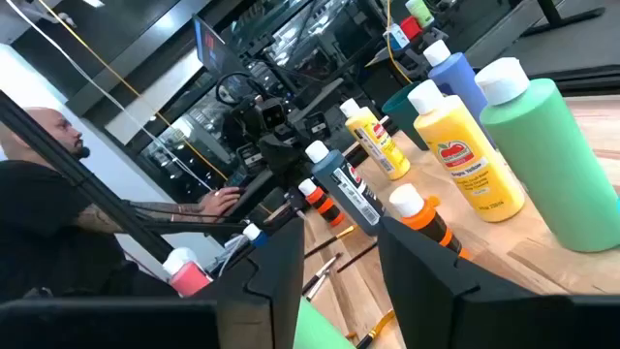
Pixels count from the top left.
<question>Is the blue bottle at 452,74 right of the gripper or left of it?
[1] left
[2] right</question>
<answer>[2]</answer>
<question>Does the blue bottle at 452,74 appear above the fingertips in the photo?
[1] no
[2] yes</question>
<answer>[2]</answer>
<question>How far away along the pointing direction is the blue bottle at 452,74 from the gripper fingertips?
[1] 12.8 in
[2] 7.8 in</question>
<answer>[1]</answer>
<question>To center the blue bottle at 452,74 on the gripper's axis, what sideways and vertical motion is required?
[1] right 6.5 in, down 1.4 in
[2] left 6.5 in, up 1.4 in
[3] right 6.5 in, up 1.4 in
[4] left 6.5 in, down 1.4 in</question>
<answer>[3]</answer>
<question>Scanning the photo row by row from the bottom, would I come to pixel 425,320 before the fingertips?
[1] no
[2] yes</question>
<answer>[2]</answer>
